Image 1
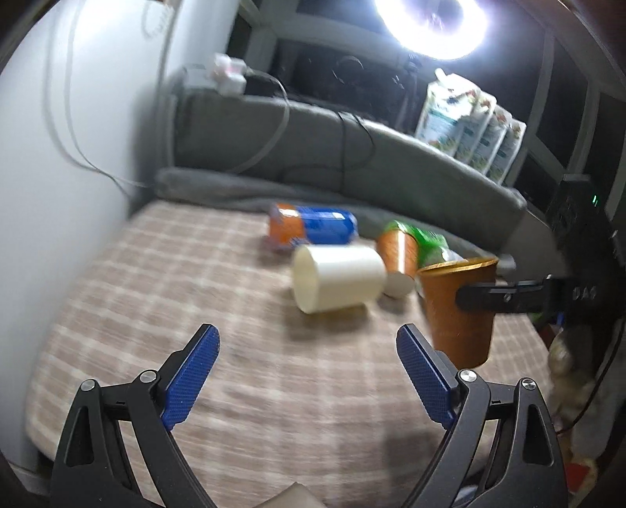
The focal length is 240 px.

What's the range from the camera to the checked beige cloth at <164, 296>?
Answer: 0.231 m
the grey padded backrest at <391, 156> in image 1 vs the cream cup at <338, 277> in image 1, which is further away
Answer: the grey padded backrest
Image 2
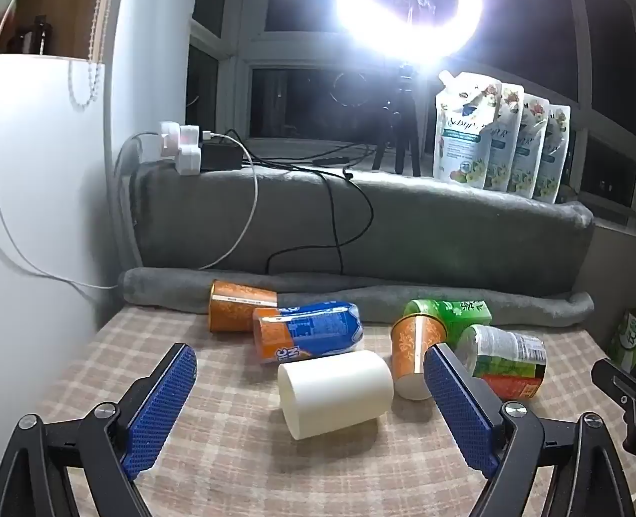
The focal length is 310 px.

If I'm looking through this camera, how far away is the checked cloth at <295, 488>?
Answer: 0.205 m
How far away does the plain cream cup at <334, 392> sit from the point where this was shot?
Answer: 0.241 m
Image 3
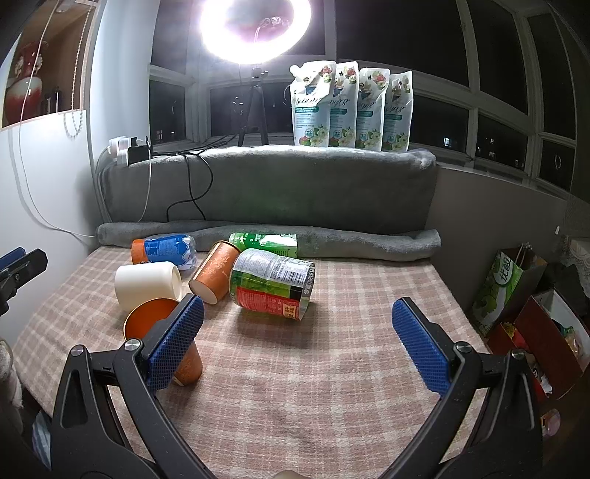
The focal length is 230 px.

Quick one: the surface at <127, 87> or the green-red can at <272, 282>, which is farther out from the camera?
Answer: the surface at <127, 87>
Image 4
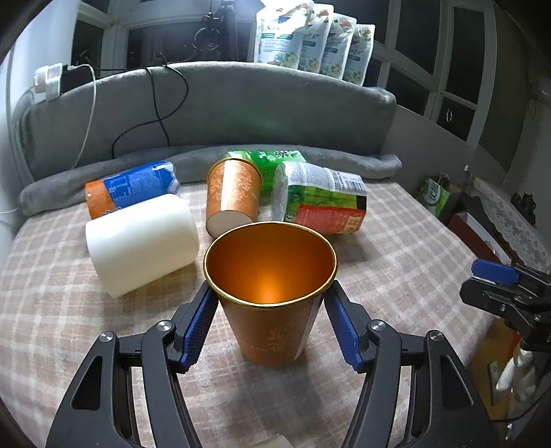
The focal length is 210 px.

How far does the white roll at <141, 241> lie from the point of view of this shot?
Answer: 0.142 m
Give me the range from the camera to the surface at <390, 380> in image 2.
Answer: 0.261 m
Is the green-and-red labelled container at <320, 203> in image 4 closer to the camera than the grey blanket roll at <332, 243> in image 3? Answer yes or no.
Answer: yes
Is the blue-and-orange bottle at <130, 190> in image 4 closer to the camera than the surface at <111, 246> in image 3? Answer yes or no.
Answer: yes
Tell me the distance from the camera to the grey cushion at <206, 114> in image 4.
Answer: 0.298 m
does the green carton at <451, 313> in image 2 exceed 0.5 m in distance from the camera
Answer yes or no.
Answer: no
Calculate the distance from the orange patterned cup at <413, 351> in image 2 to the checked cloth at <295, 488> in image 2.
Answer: 0.180 m
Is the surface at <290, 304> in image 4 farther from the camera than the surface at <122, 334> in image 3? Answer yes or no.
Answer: no
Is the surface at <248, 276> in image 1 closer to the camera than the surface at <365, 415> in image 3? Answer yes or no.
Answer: no
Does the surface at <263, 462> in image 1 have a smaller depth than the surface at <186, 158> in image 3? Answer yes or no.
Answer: yes
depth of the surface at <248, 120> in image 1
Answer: 0.356 m
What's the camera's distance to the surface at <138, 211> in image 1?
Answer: 0.395 m
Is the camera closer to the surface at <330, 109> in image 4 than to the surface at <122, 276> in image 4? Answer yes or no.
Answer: no
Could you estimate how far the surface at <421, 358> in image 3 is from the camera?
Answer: 0.070 m
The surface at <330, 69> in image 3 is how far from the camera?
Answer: 0.410 m
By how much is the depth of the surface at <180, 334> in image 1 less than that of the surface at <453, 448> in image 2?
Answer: 0.038 m
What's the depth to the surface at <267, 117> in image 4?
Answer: 0.336 m
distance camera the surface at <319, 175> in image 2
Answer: 0.415 m
